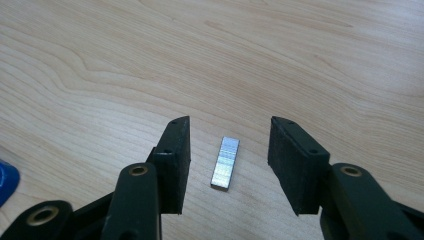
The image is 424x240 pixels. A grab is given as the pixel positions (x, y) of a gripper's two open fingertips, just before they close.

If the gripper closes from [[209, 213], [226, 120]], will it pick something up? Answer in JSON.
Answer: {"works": true}

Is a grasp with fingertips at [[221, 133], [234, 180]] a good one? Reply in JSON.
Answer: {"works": false, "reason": "slips"}

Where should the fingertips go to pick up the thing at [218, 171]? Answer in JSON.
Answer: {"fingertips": [[202, 157], [249, 169]]}

